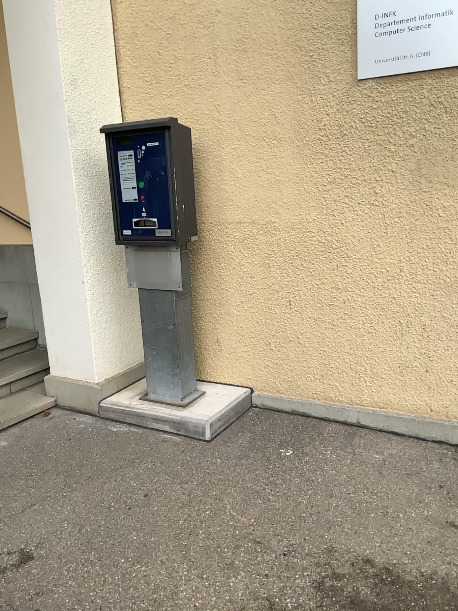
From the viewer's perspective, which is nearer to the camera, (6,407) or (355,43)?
(355,43)

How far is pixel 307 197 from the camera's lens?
3.04 meters

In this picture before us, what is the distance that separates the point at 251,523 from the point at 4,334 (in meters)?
2.77

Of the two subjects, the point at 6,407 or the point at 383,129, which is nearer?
the point at 383,129

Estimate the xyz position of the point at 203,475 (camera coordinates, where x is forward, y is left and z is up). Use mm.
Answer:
(2726, 128, -863)

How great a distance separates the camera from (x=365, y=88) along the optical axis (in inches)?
109

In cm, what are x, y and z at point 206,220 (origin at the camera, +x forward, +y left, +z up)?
(339, 14, 54)

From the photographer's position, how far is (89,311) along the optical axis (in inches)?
132

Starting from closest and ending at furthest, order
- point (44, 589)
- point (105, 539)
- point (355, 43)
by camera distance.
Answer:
point (44, 589)
point (105, 539)
point (355, 43)

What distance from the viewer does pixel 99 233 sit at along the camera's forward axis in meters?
3.33

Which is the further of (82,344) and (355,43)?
(82,344)

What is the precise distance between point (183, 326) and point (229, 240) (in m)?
0.63

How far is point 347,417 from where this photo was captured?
3.19 m

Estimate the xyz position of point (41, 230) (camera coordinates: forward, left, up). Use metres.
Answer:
(3.39, 1.18, 0.47)

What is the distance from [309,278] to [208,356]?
91 centimetres

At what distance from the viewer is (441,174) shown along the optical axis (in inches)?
106

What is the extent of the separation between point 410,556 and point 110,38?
325 centimetres

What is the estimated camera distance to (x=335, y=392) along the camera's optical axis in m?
3.23

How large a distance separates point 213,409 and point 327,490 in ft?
2.92

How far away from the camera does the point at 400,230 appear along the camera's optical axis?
2.85 metres

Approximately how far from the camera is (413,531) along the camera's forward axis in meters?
2.27

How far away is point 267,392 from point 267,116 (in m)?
1.68

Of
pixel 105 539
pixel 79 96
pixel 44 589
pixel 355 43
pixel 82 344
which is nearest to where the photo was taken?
pixel 44 589
